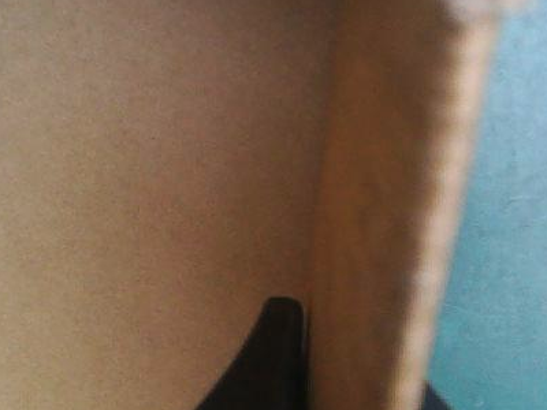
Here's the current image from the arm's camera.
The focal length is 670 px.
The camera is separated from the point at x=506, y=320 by 0.19 meters.
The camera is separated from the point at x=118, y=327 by 0.20 meters.
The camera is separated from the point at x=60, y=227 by 0.19 meters.
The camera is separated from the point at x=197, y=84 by 0.18 meters.
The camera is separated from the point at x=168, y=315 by 0.20 meters.
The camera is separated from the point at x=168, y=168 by 0.19 meters.
